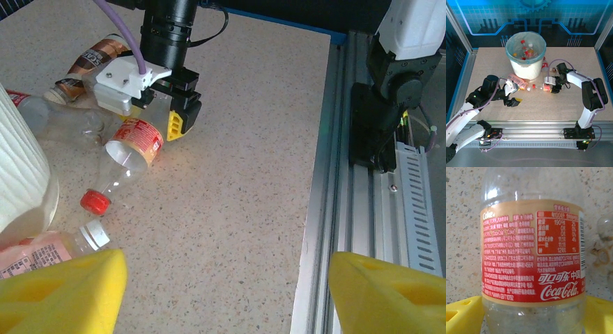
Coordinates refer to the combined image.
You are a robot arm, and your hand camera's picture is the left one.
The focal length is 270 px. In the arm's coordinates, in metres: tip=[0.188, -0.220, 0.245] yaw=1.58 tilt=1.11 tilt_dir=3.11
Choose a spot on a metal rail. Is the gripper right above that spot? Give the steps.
Metal rail: at (327, 209)
Going straight down, the gripper lands at: (211, 332)
Gap right in the picture ≈ 0.155 m
Gap up in the picture ≈ 0.149 m
Picture right, in the arm's axes = (cos(yaw), sin(yaw)) = (cos(1.58), sin(1.58)) = (-0.009, 1.000)
Picture up, in the arm's axes = (-sin(yaw), cos(yaw)) = (-1.000, -0.009)
Move = gap right × picture right + gap up × picture up = 0.155 × (-0.009, 1.000) + 0.149 × (-1.000, -0.009) = (-0.150, 0.154) m
New position = tip + move = (0.188, -0.220) + (-0.150, 0.154) = (0.038, -0.066) m
Length of the move = √((-0.150)² + 0.154²) = 0.215 m
Lined up (within 0.02 m)? 0.215 ≥ 0.02, so no
